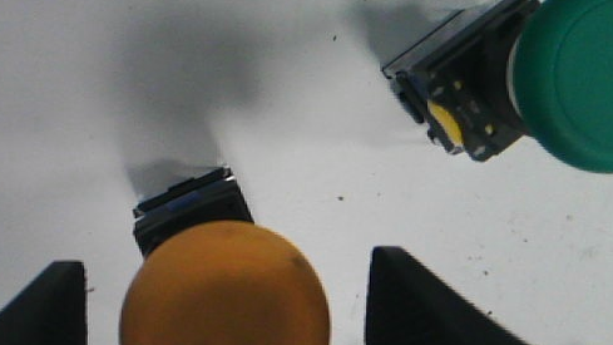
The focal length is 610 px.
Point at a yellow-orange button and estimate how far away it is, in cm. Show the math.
Location: (223, 325)
Opposite edges: (119, 326), (330, 326)
Apparent span = 330 − 119 = 211 px
True span ≈ 3.8 cm
Depth = focal length × true span ÷ apparent span = 610 × 3.8 ÷ 211 = 11.0 cm
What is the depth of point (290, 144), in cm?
19.0
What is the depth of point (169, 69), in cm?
18.7
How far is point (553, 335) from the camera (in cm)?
20.3
